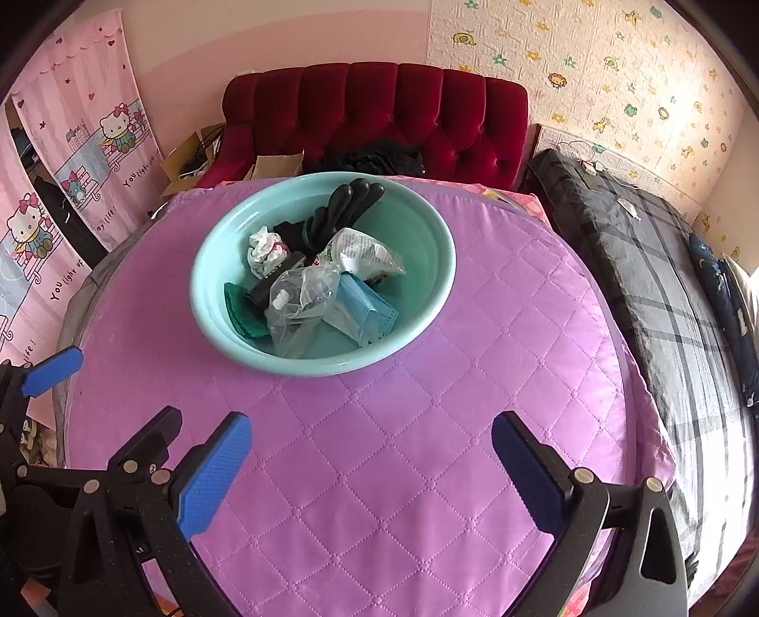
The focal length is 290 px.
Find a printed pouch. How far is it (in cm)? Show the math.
Position in the image: (362, 253)
Opposite edges: (333, 236), (389, 276)
Size in the image = √((389 − 333)² + (276 − 236)²) = 69 px
Real size ≈ 7.5 cm
Distance = focal length × real size / size in the image = 290 × 7.5 / 69 = 31.5 cm
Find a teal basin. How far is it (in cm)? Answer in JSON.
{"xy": [427, 247], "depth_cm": 30.0}
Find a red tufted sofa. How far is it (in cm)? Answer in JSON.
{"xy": [379, 104], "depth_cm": 85.4}
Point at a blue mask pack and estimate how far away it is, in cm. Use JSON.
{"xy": [370, 309], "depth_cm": 25.3}
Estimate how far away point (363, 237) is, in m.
0.302
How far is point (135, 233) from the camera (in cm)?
41.1
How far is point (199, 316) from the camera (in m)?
0.229
